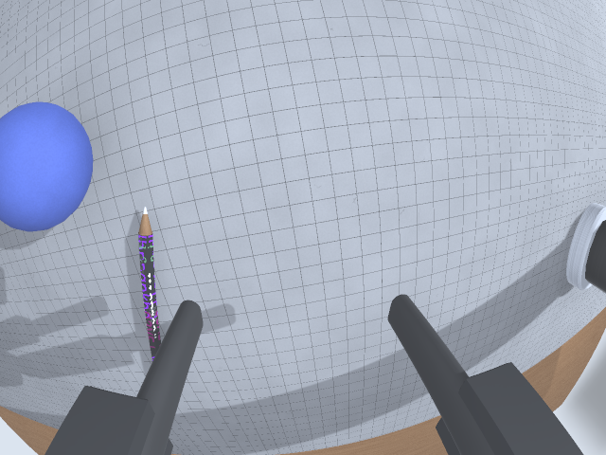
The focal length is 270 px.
How far back from the lens is the ball at x=35, y=166, in centimetres? No need to be exact.
6

the spot at x=518, y=226 further from lens than the pencil at x=149, y=282
Write 1 for yes and 0 for no.
1

Say the depth of the spot at x=253, y=276. Use centimetres. No need to be exact.
14

Estimate depth: the spot at x=114, y=309. Use centimetres. No need to be exact.
14

Estimate how far from the lens the spot at x=252, y=280 is. Use centimetres. No need to be exact.
14

Find the distance between the spot at x=309, y=401 and the camera. Use centimetres. No need to be exact.
18

